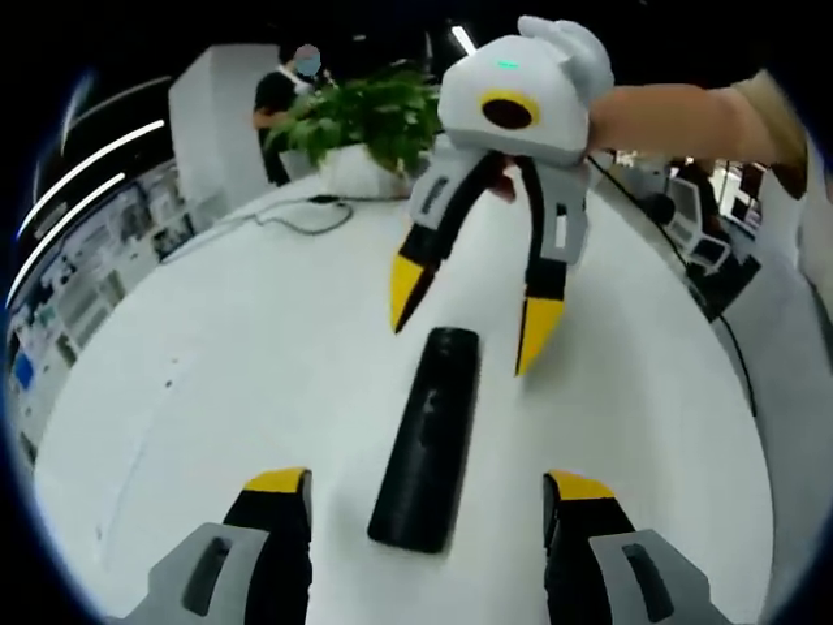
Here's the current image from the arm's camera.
<question>With y measured upward from the image's bottom edge, is the y of the black remote seen at (414, 508) greater than the y of the green plant seen at (385, 111)?</question>
<answer>no</answer>
<question>If pixel rows were numbered from the bottom of the photo upward, which of the black remote seen at (414, 508) or the green plant seen at (385, 111) would sit on a higher-numbered row?</question>
<answer>the green plant</answer>
